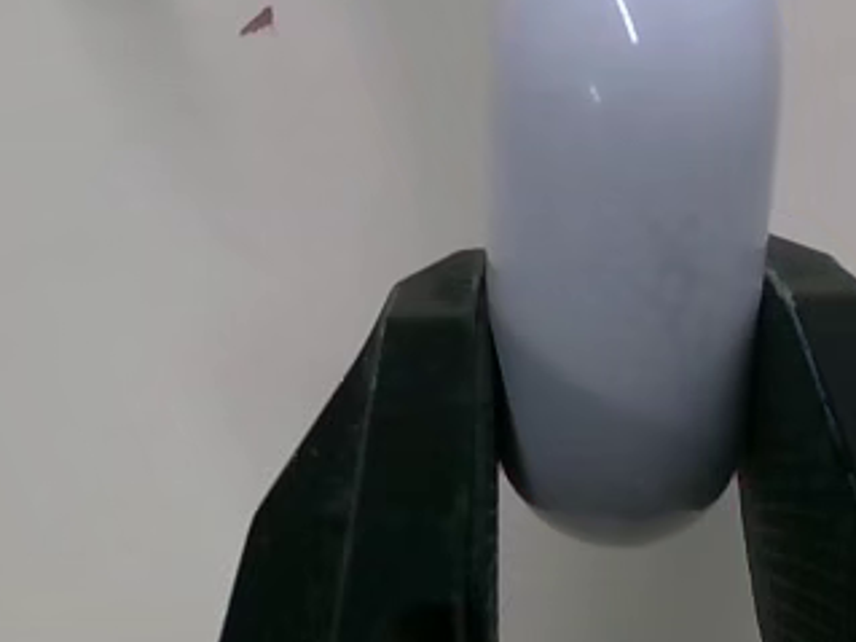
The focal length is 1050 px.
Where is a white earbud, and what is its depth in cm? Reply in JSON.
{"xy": [637, 12], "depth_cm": 7.1}
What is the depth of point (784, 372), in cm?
7.3
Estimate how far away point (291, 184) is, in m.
0.179
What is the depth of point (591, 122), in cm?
7.1
